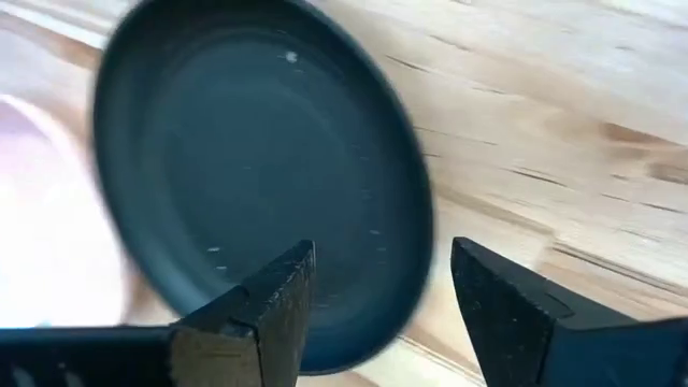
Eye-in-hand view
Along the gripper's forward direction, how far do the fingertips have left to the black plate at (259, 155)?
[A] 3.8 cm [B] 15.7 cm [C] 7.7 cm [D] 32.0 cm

C

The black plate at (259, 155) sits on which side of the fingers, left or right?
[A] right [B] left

B

